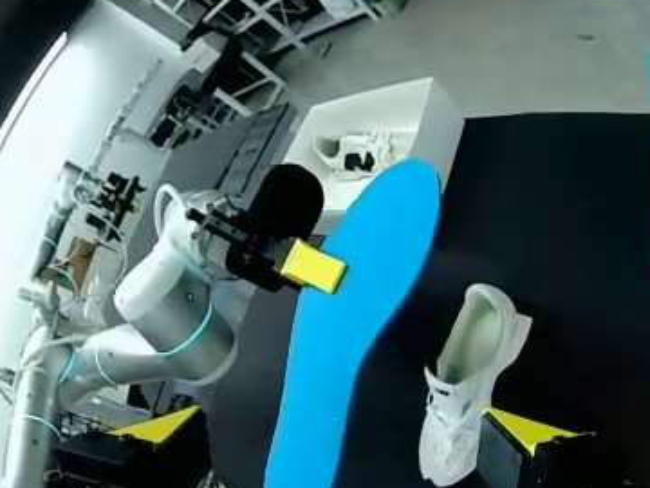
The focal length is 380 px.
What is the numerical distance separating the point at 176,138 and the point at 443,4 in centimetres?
279.2

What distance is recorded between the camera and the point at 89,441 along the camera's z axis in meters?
0.070

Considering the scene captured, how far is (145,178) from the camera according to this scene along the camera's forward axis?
3732 millimetres

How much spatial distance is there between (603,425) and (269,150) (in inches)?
52.35

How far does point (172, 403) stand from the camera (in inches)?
47.08

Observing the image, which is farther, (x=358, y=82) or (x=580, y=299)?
(x=358, y=82)

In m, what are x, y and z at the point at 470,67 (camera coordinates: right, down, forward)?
(0.835, -1.057, 1.952)

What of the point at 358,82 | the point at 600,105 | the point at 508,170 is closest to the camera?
the point at 508,170

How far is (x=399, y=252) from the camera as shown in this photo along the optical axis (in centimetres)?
22.2

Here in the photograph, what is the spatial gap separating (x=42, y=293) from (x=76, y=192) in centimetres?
45.1

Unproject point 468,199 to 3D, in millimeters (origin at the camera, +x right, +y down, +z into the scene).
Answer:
(264, -85, 666)

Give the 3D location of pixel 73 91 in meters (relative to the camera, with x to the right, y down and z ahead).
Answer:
(-3.011, -1.884, 3.544)

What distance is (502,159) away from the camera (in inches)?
25.44

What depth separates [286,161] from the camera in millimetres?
910

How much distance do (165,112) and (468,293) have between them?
12.351ft

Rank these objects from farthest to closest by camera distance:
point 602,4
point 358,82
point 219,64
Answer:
point 219,64
point 358,82
point 602,4

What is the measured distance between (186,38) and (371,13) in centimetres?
211.4

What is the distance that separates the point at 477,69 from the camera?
1.901 m

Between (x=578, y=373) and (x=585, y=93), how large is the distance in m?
1.547

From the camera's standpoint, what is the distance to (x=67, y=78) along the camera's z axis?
11.409 feet

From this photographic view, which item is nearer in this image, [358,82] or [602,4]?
[602,4]

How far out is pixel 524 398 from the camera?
44.8 centimetres

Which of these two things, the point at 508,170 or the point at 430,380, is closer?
the point at 430,380
